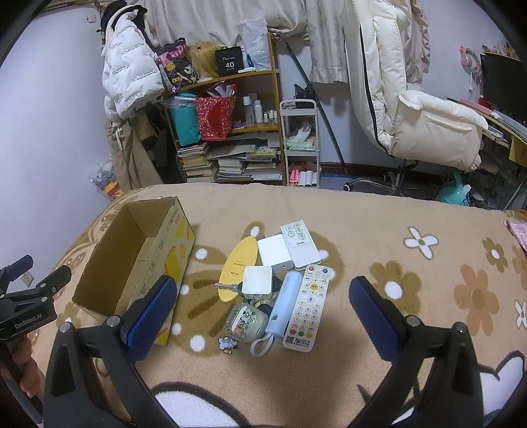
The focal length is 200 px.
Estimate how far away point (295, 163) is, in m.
1.265
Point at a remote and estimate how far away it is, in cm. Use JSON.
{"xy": [300, 333], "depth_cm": 24.3}
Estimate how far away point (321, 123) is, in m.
1.196
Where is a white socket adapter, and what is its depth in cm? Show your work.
Position in the image: (273, 250)
Edge pixels: (269, 236), (280, 271)
Span in the image = sqrt((280 - 269)^2 + (271 - 236)^2) = 37 px
True span ≈ 6.7 cm
Distance from the camera = focal length * true span / span in the image = 200 * 6.7 / 37 = 36.2 cm
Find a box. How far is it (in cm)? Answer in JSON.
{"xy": [130, 246], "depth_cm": 38.4}
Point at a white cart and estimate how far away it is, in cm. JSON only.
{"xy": [286, 113], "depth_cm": 94.1}
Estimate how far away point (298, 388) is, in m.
0.191
